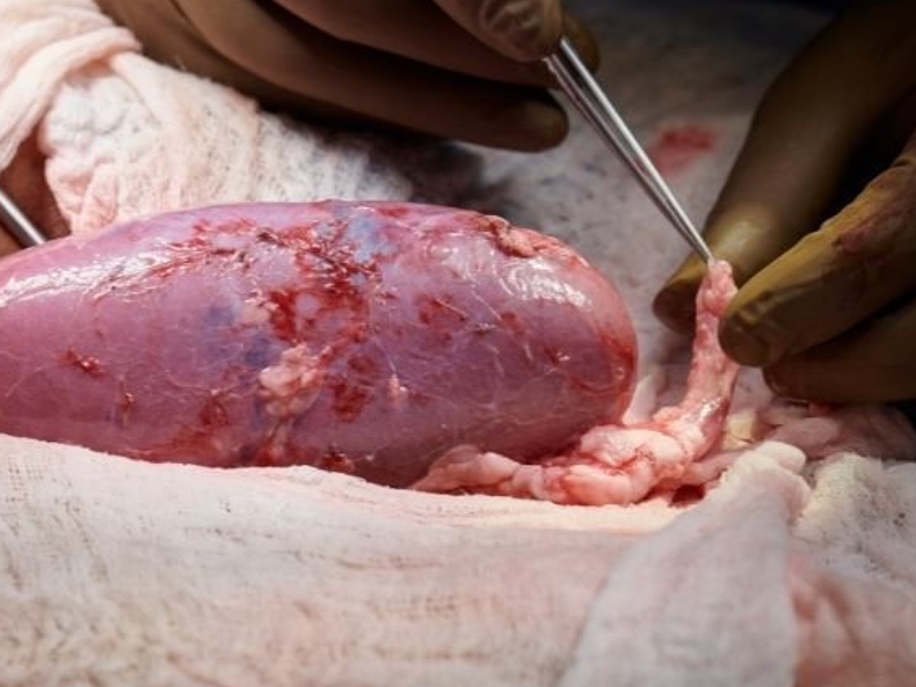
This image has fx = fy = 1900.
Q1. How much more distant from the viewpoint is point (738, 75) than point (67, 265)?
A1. about 95 mm

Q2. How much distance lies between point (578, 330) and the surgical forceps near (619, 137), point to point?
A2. about 51 mm

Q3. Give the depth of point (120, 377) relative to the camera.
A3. about 303 mm

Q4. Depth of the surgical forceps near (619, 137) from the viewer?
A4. about 343 mm

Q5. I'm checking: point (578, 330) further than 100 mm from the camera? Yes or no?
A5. yes

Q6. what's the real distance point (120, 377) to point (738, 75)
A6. about 171 mm

